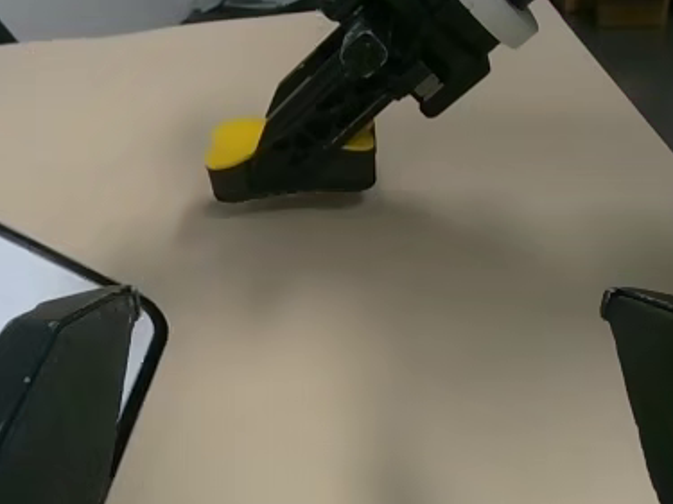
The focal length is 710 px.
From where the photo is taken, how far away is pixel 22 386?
0.065m

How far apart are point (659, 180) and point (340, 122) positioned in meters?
0.158

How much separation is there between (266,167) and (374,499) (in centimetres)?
13.9

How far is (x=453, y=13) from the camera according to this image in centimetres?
24.1

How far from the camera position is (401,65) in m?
0.253

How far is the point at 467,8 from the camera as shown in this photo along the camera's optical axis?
0.233m

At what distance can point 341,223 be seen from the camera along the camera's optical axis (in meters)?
0.315

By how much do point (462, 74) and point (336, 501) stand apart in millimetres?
159

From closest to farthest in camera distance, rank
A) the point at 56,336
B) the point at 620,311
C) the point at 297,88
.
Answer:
1. the point at 56,336
2. the point at 620,311
3. the point at 297,88

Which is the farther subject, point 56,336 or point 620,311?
point 620,311

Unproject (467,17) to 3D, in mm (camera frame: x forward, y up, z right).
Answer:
(243, 81, 45)

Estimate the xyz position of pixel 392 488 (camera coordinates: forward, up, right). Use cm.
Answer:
(20.3, -6.8, 1.6)

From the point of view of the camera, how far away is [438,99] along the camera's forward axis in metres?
0.273

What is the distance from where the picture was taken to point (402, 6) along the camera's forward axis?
23.9cm

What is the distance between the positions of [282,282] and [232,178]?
5.0 cm

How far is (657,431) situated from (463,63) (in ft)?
0.639

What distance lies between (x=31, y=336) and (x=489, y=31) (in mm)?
213

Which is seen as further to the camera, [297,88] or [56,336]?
[297,88]

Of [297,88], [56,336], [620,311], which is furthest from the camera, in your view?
[297,88]

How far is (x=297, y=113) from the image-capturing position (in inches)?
10.57

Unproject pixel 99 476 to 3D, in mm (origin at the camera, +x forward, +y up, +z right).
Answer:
(84, -27, -29)

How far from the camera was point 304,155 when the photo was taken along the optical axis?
280 millimetres
